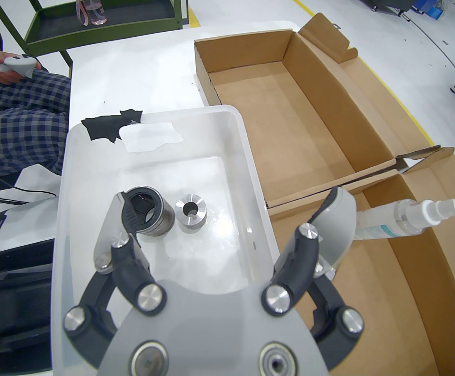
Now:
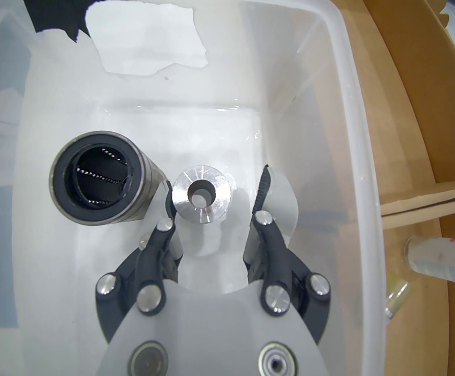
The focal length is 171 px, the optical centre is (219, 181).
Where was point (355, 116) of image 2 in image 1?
[250, 158]
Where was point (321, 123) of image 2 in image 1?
[241, 162]
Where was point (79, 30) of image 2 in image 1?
[116, 138]
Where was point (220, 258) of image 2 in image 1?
[211, 251]
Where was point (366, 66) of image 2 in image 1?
[288, 110]
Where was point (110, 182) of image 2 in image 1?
[139, 214]
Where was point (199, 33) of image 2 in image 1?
[177, 129]
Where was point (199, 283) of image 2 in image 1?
[201, 269]
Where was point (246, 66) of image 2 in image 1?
[205, 136]
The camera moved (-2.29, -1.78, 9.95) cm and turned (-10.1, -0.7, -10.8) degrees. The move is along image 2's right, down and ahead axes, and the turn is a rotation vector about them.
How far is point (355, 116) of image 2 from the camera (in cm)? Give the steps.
Same point in image 1: (250, 158)
Lens distortion: too large to triangulate
Depth by eye: about 7.7 cm
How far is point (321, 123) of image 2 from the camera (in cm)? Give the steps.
Same point in image 1: (241, 162)
Lens distortion: small
Corrected for the turn = (241, 162) rotated by (10.1, 0.7, 10.8) degrees = (250, 136)
Disparity in x = 250 - 321 = -71 px
Pixels from centre = 250 - 219 = 31 px
Depth = (focal length * move right - pixels from centre * move ahead) / disparity = (171 * (-2.29) - 31 * 9.95) / (-71) = (-391.59 - 308.45) / (-71) = -700.04 / (-71) = 9.9 cm
